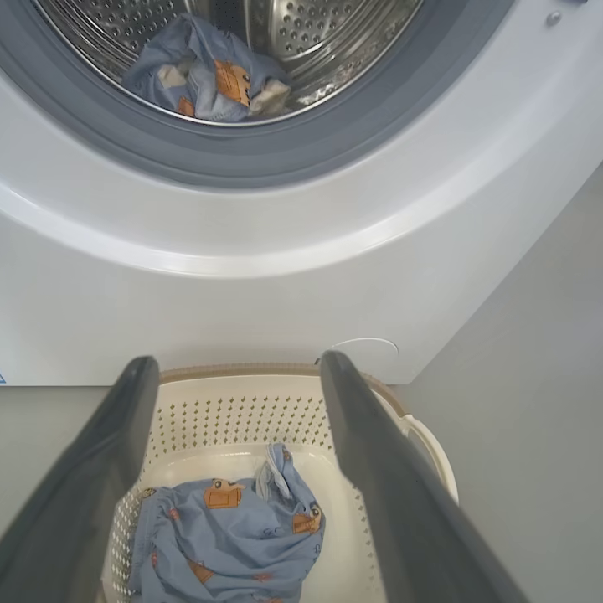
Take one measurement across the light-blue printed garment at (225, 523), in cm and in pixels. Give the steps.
Real size ≈ 17.2 cm
Edge pixels: (138, 523), (324, 523)
Apparent size = 324 − 138 = 186 px
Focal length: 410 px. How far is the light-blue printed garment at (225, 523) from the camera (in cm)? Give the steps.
Distance = focal length × real size ÷ apparent size = 410 × 17.2 ÷ 186 = 37.9 cm
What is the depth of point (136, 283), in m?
0.355
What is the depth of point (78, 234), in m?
0.319
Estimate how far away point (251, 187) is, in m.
0.315
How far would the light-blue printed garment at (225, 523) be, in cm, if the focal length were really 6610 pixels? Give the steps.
Distance = focal length × real size ÷ apparent size = 6610 × 17.2 ÷ 186 = 611.2 cm
